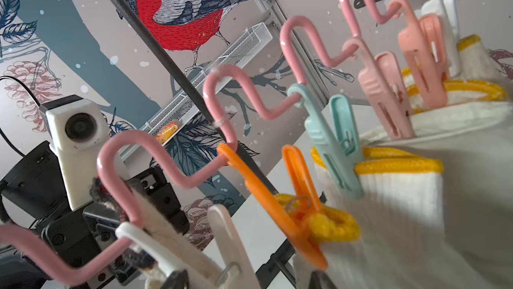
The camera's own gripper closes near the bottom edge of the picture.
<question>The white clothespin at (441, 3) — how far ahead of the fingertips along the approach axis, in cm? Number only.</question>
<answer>14.3</answer>
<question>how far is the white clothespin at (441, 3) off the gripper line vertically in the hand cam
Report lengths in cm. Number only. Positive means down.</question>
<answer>-8.5</answer>
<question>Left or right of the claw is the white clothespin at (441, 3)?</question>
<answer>right</answer>
